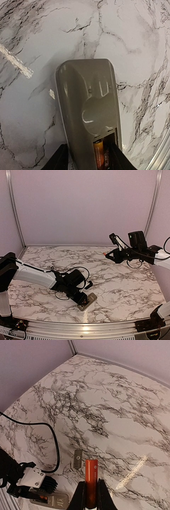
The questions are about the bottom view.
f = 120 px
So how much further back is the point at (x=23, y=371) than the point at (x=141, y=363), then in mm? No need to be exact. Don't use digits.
One hundred eighty-two millimetres.
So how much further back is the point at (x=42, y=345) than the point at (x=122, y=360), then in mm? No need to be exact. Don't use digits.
Eighty-seven millimetres.
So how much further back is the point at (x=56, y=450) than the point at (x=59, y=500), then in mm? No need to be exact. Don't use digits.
One hundred eight millimetres.
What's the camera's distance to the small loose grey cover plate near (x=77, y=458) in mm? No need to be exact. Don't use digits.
Three hundred fifty-one millimetres.
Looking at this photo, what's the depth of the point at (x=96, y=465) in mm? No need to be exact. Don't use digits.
Ninety-three millimetres.
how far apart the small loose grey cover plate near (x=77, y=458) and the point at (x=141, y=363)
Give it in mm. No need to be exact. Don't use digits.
Four hundred seventy-four millimetres.
